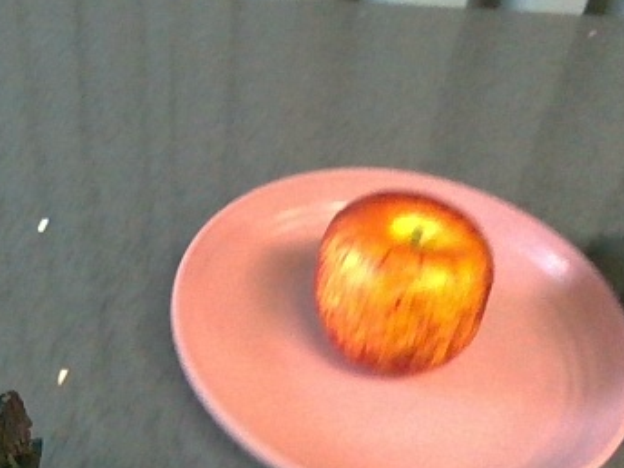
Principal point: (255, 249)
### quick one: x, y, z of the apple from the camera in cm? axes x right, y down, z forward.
(5.4, 1.2, 26.3)

